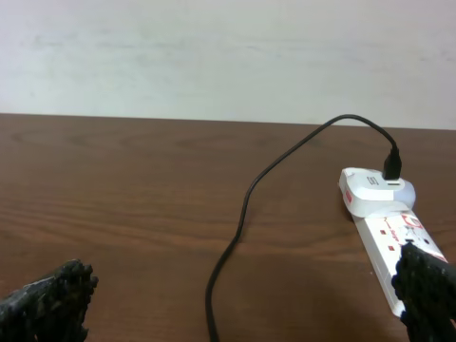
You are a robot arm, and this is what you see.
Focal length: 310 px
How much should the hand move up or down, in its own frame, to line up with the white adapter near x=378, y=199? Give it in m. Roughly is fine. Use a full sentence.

The up/down offset of the white adapter near x=378, y=199 from the tool axis, in gripper coordinates, is 0.09 m down.

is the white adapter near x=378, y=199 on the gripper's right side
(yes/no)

yes

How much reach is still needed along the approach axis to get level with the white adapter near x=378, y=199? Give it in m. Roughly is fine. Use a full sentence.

Along the tool axis, the white adapter near x=378, y=199 sits beyond the tool tip by 0.21 m.

